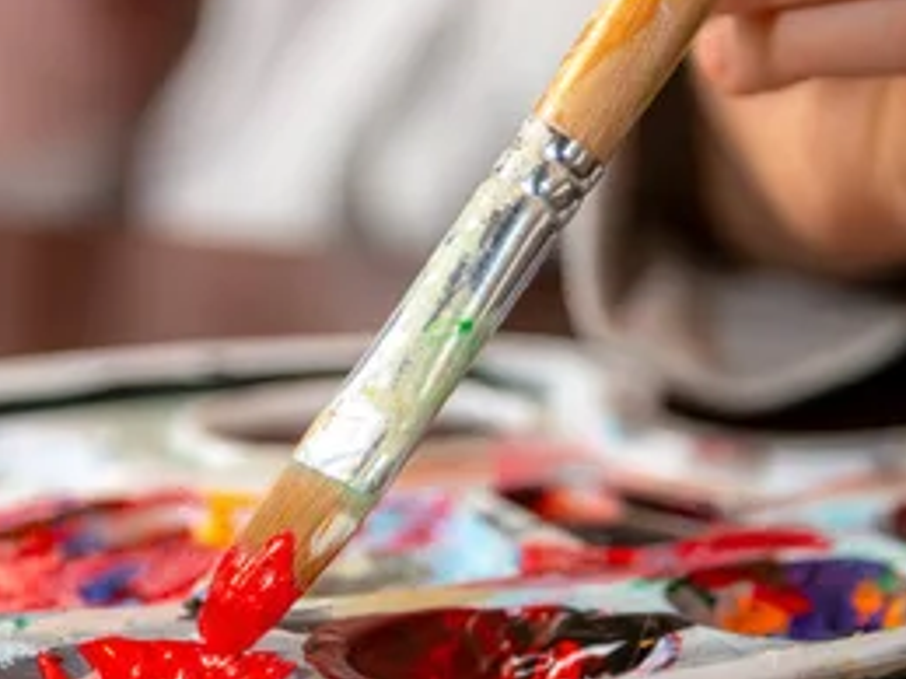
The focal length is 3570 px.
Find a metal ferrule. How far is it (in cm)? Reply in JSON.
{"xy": [453, 309], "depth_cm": 45.8}
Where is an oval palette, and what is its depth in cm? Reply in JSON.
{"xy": [131, 519], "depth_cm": 50.7}
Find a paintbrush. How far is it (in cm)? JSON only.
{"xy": [494, 239], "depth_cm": 46.0}
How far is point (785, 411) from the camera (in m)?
0.631
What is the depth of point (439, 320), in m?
0.458
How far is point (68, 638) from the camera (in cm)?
44.5
